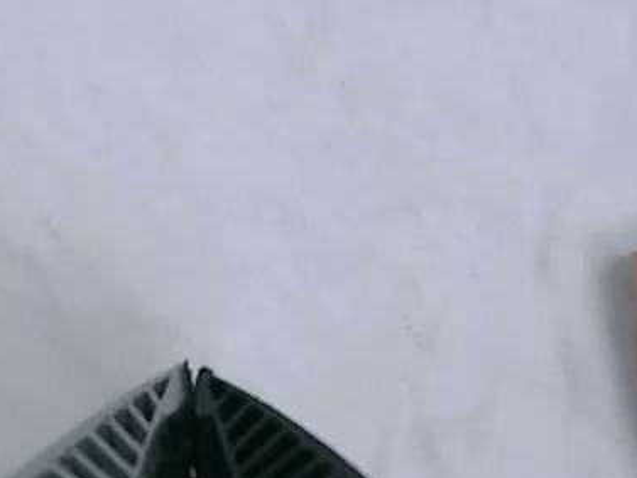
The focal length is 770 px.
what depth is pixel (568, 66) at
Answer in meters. 0.129 m
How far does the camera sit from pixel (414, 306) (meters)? 0.130 m
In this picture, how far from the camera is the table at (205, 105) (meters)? 0.127 m
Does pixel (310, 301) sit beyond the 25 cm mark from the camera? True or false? false
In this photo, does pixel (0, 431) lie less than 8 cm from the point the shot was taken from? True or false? false
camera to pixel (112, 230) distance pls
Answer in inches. 5.0 in
